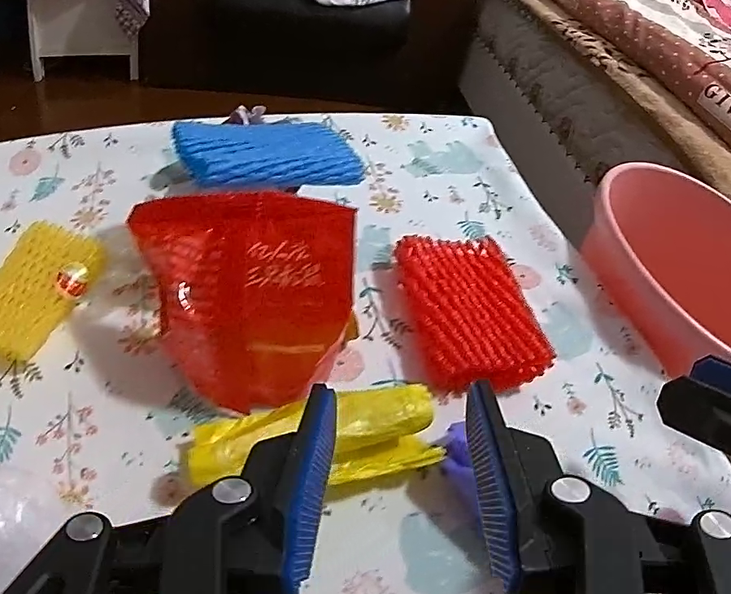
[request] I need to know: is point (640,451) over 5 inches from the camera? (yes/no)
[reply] yes
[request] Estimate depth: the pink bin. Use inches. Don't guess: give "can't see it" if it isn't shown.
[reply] 15.3 inches
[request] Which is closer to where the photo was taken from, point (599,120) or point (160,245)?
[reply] point (160,245)
